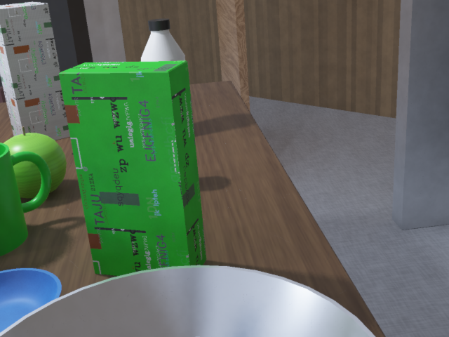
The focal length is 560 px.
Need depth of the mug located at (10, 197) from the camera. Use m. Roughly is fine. 0.53
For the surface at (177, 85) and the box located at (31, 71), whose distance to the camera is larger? box located at (31, 71)
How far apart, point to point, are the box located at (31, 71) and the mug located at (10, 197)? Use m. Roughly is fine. 0.34
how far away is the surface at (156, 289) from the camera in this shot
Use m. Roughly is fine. 0.39
